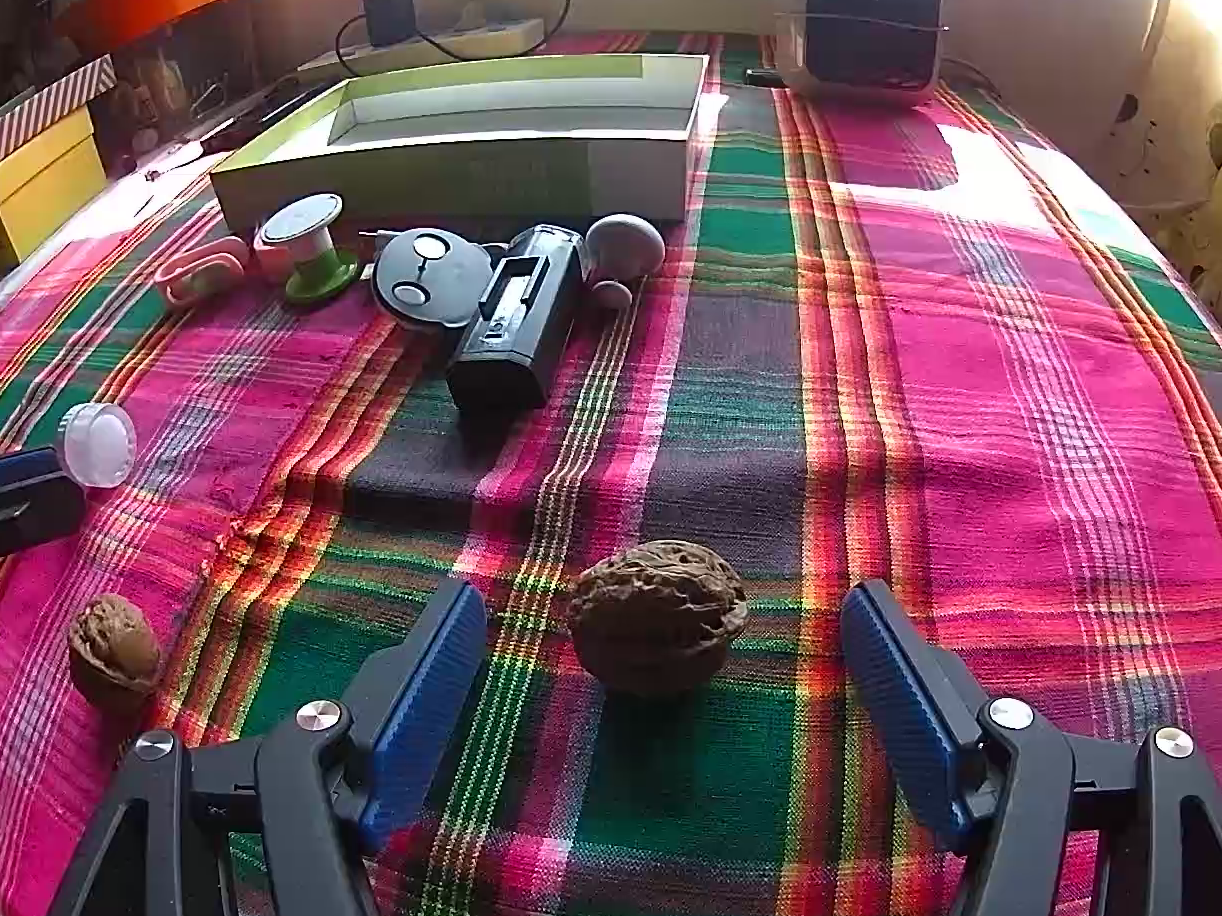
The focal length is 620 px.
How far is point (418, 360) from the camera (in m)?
0.181
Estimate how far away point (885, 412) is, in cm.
16.4
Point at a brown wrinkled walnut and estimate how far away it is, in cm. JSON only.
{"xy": [659, 613], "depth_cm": 9.8}
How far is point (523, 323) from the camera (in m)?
0.161
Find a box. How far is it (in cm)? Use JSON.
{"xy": [570, 139], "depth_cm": 21.5}
